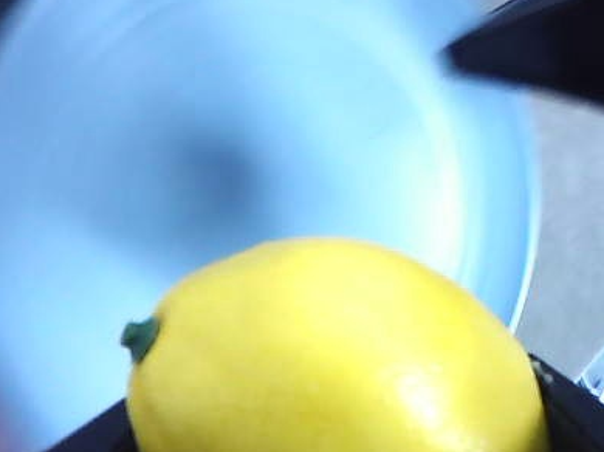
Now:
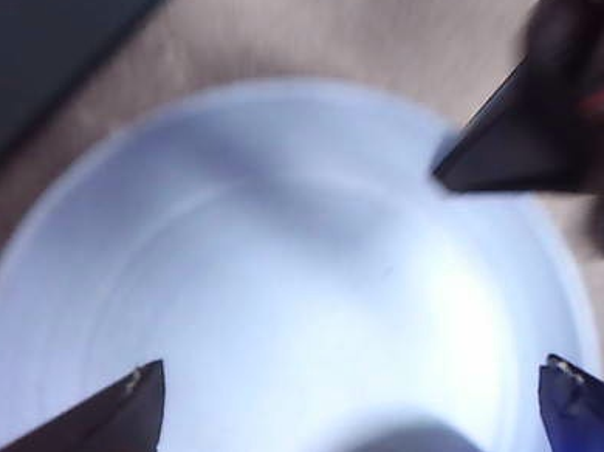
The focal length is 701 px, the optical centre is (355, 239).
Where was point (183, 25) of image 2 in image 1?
out of view
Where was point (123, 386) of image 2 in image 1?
on the gripper
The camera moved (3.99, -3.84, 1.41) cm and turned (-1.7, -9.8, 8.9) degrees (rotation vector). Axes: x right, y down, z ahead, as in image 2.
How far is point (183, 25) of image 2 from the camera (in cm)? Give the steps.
In image 1: out of view, so can't triangulate
Estimated depth: about 36.0 cm
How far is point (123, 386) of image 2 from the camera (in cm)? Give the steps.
In image 1: it moves with the camera, so can't triangulate
Estimated depth: about 11.2 cm
